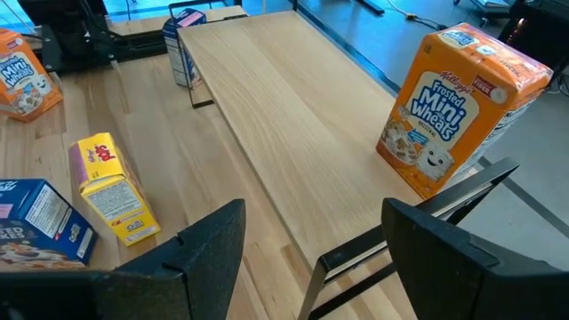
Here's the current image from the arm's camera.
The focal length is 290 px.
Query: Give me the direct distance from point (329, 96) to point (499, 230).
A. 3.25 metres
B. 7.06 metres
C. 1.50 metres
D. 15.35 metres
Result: C
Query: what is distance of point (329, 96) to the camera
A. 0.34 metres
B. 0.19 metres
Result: A
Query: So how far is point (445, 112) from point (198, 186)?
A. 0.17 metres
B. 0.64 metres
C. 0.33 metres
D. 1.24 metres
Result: C
